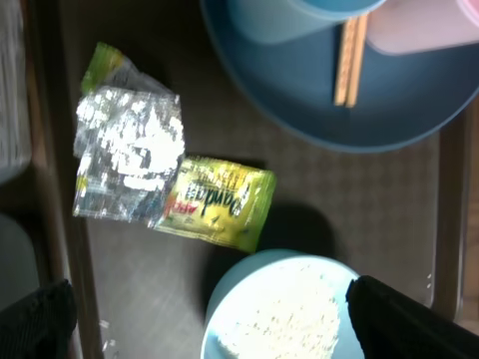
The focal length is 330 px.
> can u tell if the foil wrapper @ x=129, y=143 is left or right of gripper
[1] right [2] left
2
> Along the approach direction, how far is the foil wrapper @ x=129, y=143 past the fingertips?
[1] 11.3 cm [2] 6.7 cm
1
